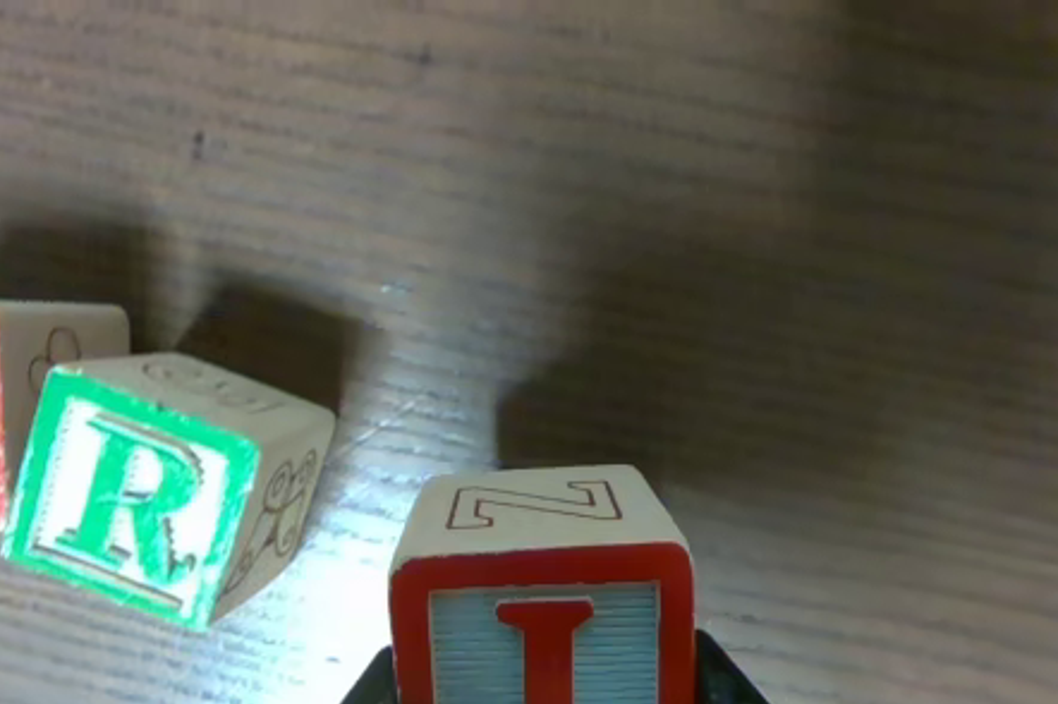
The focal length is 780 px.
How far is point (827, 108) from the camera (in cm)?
11.4
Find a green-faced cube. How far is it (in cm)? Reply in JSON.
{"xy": [178, 451], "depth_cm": 9.8}
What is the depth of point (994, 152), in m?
0.113
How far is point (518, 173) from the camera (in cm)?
11.9
